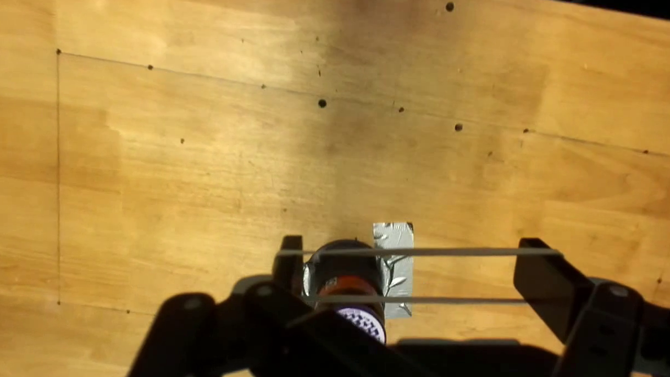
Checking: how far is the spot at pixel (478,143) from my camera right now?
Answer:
0.472 metres
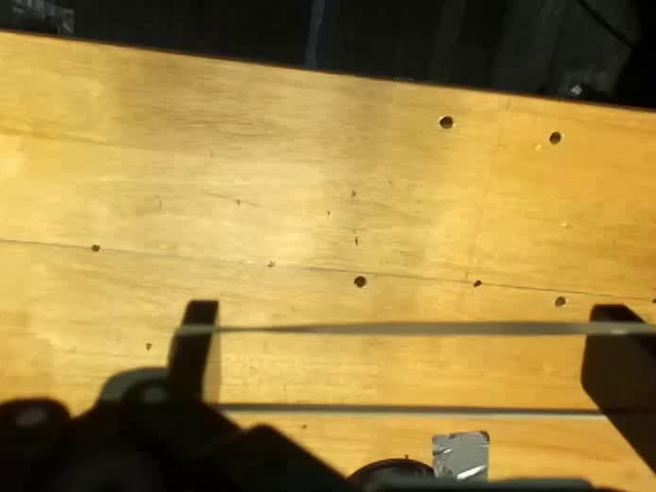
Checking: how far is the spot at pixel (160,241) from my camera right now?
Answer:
0.493 metres
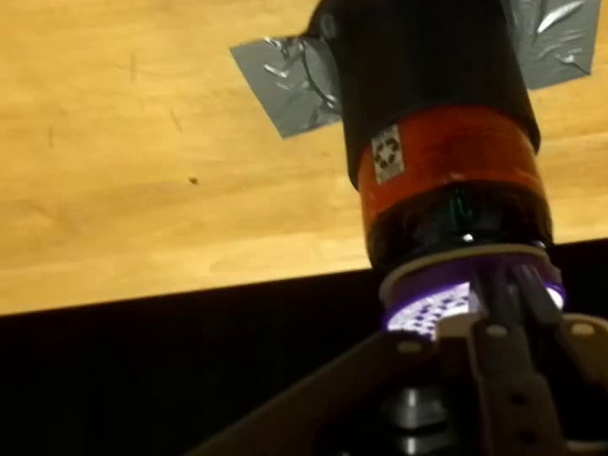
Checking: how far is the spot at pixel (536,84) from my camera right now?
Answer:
0.311 metres
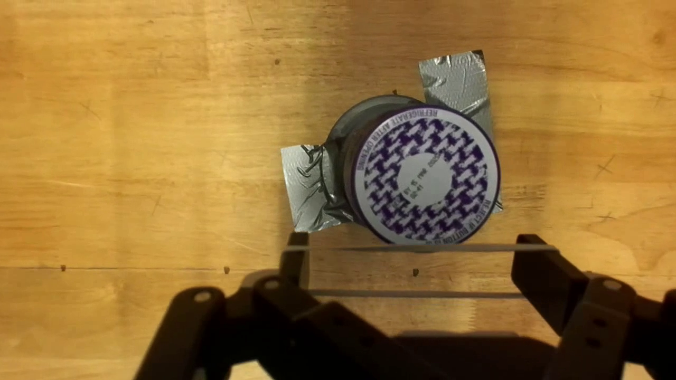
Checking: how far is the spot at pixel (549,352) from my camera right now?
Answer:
0.090 metres
